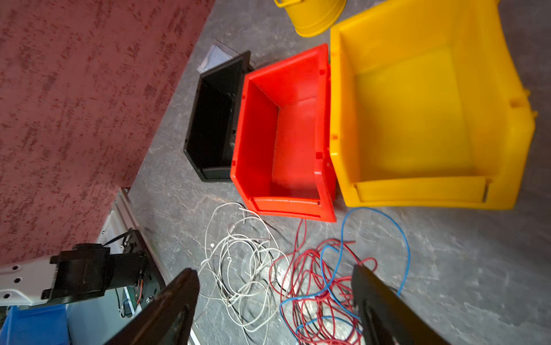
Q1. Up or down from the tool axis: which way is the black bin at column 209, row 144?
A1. In the end effector's frame, the vertical direction toward the black bin at column 209, row 144 is down.

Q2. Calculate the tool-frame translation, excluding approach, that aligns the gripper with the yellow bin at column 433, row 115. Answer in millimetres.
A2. To center the yellow bin at column 433, row 115 on the tool axis, the gripper moves 171 mm to the right and 43 mm up.

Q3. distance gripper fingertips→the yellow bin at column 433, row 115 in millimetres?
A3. Around 230 mm to the yellow bin at column 433, row 115.

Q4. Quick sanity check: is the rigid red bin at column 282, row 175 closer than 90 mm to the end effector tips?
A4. No

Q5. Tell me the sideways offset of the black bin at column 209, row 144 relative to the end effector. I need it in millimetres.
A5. From here, 119 mm to the left.

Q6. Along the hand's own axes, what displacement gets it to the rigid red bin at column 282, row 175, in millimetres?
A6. You'd move 13 mm to the right, 52 mm down and 196 mm forward.

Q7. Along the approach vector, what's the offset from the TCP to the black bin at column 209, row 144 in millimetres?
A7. 278 mm.

